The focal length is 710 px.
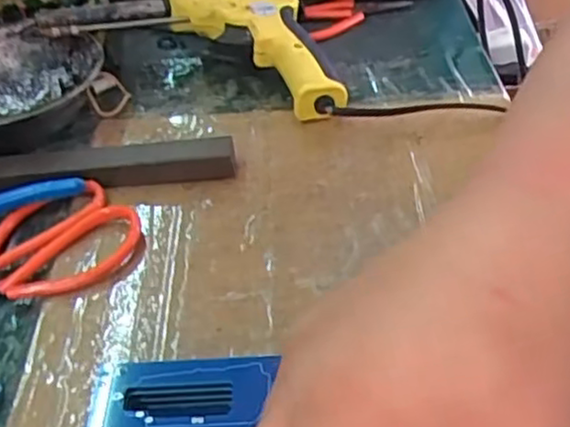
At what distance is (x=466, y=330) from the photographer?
17.1 cm

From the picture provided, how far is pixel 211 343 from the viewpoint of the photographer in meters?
0.311

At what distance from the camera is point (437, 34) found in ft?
1.704

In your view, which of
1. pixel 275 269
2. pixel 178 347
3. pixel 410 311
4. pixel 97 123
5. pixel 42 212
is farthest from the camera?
pixel 97 123

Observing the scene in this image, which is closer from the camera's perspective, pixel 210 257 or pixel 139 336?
pixel 139 336

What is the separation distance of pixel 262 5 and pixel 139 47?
0.335 feet

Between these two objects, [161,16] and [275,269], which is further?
[161,16]

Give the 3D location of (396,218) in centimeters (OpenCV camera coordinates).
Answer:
(5.8, 0.3, 36.5)

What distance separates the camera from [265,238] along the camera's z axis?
0.361 meters

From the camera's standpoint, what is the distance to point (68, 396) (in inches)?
11.58

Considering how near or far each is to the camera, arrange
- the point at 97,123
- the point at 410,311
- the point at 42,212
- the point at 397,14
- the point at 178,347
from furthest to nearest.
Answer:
the point at 397,14, the point at 97,123, the point at 42,212, the point at 178,347, the point at 410,311

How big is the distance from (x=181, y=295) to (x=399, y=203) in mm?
125

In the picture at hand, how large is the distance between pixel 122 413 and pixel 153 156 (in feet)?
0.550

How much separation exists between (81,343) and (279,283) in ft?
0.310

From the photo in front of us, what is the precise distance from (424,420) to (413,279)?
0.124 ft

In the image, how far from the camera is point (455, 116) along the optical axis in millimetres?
429

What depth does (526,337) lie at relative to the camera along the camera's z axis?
0.568 ft

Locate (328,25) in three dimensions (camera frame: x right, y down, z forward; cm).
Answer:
(3.2, -14.0, 53.0)

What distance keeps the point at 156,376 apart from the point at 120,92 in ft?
0.852

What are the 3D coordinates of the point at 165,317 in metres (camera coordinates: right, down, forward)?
(-0.055, 0.048, 0.324)

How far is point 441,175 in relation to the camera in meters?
0.389

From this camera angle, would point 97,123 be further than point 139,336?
Yes

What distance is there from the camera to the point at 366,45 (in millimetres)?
508
